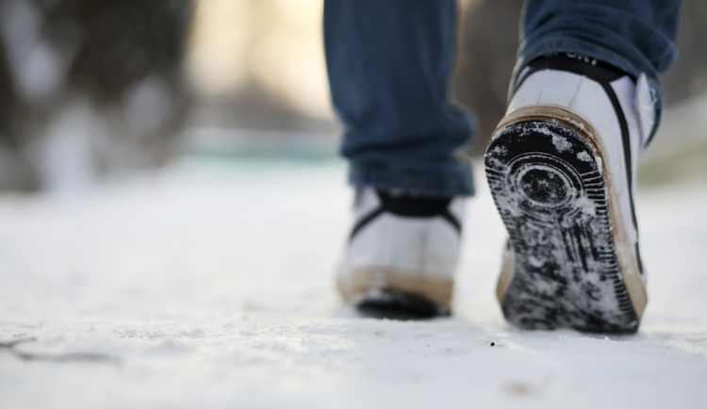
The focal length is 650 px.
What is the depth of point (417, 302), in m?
0.614
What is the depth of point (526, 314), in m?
0.539
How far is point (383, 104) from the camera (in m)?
0.657
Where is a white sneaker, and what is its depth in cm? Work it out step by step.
Pixel: (570, 195)
Endpoints: (570, 56), (570, 327)
Span in pixels = 327 - 56 = 271 px
Physical span ≈ 20.5 cm
Depth = focal length * physical span / span in pixels = 650 * 20.5 / 271 = 49.2 cm
